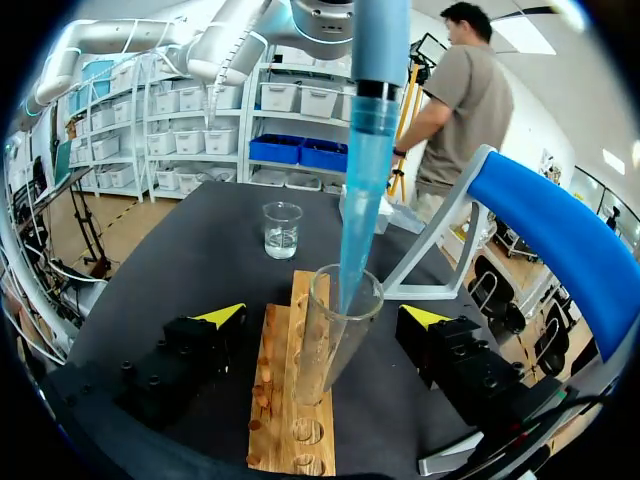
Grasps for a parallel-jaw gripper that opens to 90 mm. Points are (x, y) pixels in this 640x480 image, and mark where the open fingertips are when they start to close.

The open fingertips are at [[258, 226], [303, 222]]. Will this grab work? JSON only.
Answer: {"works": true}

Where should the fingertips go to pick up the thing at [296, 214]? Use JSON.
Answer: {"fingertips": [[256, 224], [306, 228]]}

